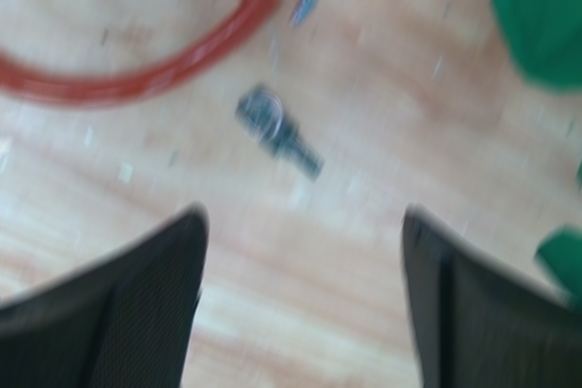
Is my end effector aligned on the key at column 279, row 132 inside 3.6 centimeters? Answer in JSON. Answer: {"estimate": false}
